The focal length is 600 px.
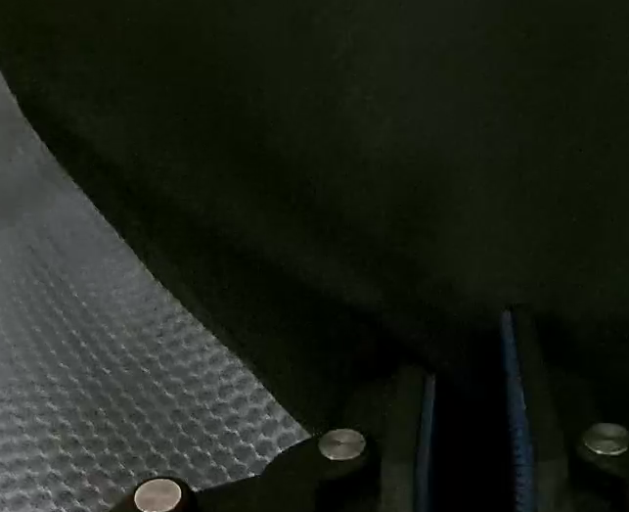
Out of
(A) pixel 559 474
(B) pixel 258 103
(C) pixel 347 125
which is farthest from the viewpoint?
(B) pixel 258 103

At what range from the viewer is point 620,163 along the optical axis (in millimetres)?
119

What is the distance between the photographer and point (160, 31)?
213 mm

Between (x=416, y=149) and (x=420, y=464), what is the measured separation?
3.36 inches

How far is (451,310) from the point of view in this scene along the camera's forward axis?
5.16 inches

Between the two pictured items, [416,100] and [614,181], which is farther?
[416,100]

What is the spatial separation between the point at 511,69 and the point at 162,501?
121 millimetres

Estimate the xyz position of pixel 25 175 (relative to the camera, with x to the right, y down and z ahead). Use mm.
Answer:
(-132, -30, 249)

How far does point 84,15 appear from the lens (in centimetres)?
22.8

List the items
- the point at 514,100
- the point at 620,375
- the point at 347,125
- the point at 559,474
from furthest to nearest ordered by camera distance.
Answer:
the point at 347,125, the point at 514,100, the point at 620,375, the point at 559,474

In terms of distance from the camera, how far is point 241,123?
0.593 ft

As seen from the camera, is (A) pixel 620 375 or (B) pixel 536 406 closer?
(B) pixel 536 406

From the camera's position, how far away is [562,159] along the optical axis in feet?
0.411

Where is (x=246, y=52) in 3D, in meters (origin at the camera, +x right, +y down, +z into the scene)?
(-0.024, -0.065, 0.189)

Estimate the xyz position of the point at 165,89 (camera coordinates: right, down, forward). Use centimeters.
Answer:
(-5.4, -5.6, 20.3)

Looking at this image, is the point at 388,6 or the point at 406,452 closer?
the point at 406,452

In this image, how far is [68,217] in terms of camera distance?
0.221 metres

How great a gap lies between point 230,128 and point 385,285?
74 mm

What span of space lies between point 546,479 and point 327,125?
0.114 m

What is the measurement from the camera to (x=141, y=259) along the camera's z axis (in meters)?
0.190

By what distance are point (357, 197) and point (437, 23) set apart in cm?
5.1

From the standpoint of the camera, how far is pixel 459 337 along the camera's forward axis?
0.418 ft
